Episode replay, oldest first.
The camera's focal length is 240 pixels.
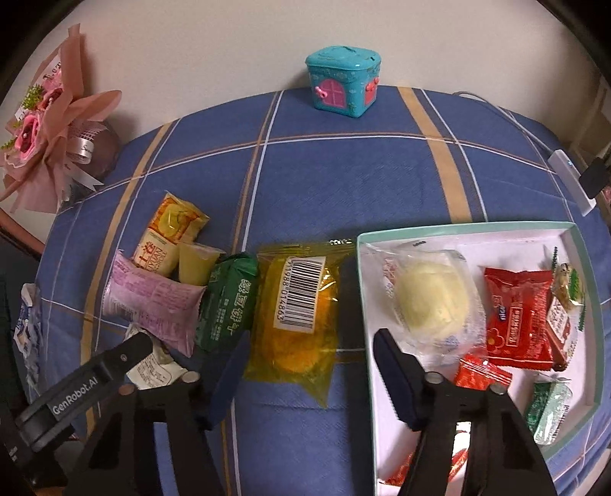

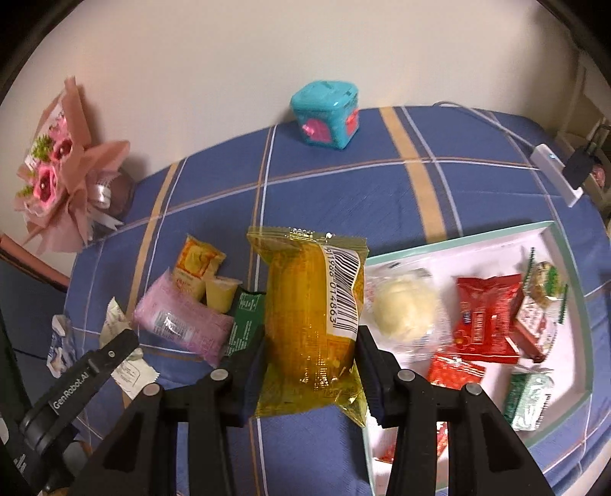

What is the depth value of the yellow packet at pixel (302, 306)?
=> 101 mm
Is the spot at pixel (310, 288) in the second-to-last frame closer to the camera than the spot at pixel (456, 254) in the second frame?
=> yes
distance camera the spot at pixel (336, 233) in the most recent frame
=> 258 mm
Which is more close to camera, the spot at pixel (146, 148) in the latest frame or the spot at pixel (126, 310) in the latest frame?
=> the spot at pixel (126, 310) in the latest frame
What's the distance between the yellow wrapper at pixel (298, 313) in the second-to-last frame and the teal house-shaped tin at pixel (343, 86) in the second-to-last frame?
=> 258 mm
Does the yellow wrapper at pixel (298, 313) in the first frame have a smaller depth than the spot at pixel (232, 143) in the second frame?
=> yes
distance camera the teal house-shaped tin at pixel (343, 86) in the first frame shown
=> 214 mm
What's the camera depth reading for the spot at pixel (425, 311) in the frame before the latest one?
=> 125 mm
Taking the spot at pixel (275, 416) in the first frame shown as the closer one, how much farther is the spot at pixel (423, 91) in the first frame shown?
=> 127 mm
